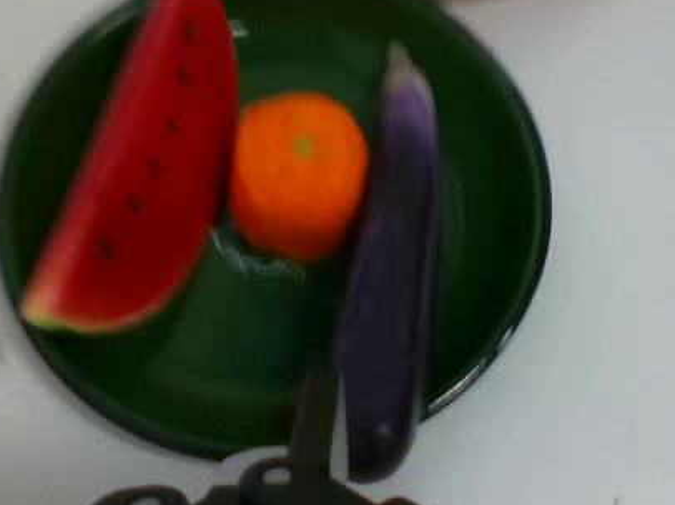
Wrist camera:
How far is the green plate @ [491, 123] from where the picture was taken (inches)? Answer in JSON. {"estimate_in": 16.9}
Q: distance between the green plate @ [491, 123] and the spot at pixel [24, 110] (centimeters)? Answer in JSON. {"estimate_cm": 19.2}
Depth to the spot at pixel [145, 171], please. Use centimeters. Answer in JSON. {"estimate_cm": 38.1}
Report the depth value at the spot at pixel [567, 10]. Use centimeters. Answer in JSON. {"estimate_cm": 47.4}
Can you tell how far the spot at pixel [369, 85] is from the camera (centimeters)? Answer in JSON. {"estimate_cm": 45.2}
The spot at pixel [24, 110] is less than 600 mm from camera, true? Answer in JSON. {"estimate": true}
